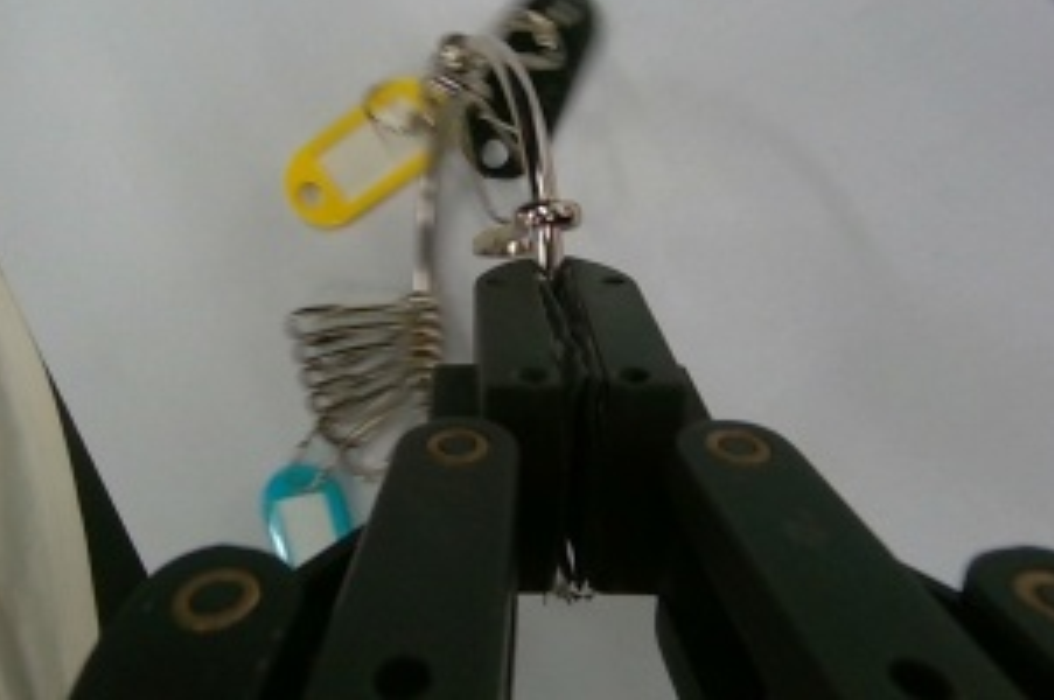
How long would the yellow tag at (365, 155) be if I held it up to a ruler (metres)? It's about 0.042 metres long.
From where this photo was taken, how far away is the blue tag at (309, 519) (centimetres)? Depth: 18.5 centimetres.
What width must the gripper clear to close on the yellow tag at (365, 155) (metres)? I'd say 0.024 metres.
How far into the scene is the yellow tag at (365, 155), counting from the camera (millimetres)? It's 192 millimetres away.
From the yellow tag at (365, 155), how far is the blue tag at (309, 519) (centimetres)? Looks like 9.1 centimetres.
